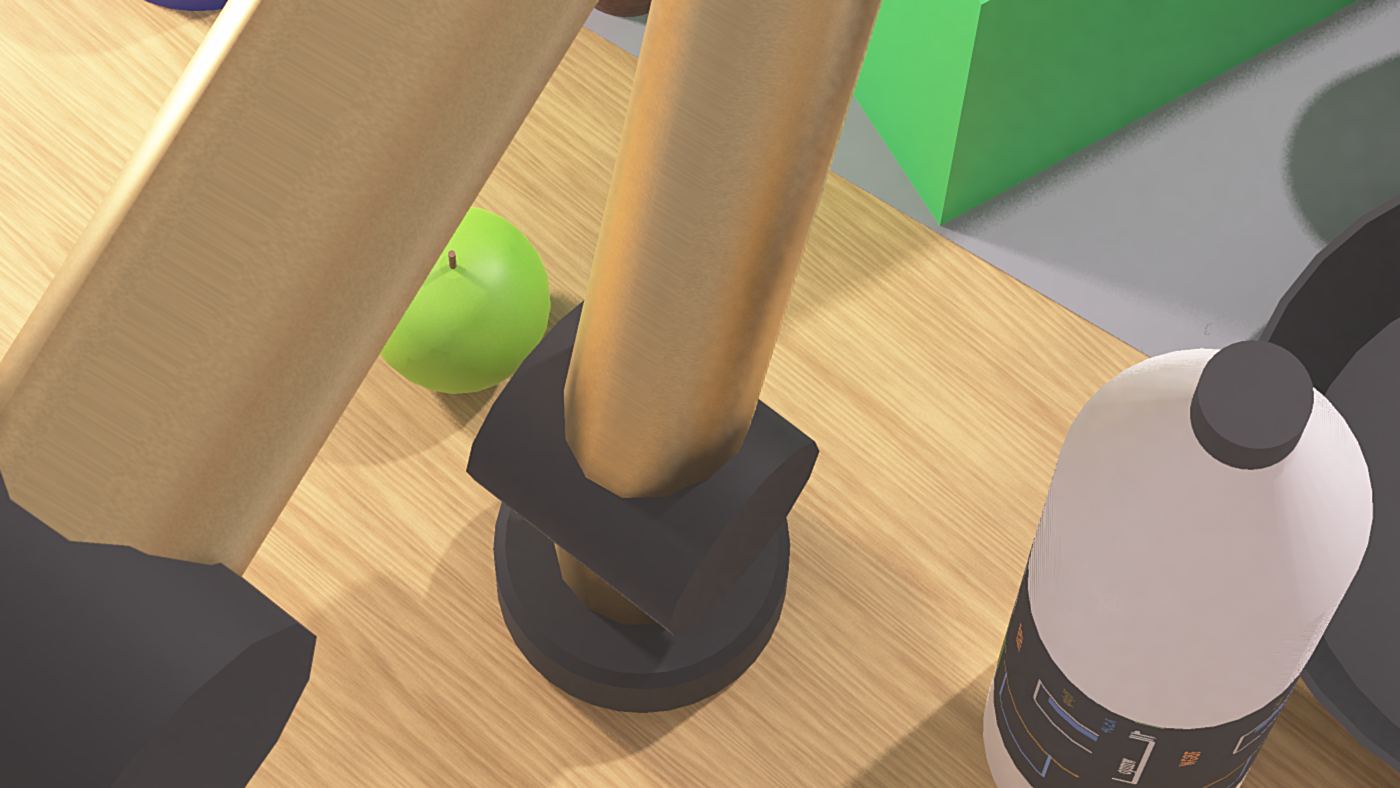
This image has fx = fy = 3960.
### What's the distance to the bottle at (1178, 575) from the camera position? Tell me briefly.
Somewhere near 106.3 cm.

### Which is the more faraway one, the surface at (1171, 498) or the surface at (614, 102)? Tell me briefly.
The surface at (614, 102) is farther.

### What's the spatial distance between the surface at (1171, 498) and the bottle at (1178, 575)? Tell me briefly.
Somewhere around 2.5 cm.

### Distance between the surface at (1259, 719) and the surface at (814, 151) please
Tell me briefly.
Roughly 24.8 cm.

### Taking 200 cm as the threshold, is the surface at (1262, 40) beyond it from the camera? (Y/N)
N.

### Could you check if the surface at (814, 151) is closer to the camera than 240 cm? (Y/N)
Y.

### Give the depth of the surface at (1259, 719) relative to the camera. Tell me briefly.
It's roughly 116.8 cm from the lens.

